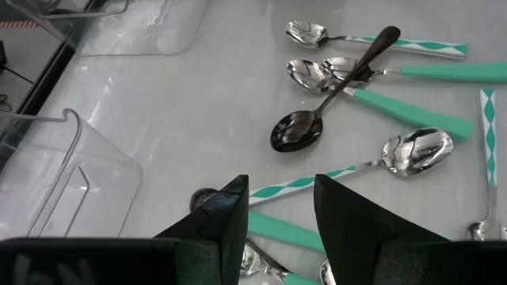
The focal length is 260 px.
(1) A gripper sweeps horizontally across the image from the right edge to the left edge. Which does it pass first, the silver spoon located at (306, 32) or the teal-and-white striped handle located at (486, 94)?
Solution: the teal-and-white striped handle
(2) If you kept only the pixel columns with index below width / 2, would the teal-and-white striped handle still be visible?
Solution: no
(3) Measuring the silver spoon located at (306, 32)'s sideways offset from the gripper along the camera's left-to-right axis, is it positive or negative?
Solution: positive
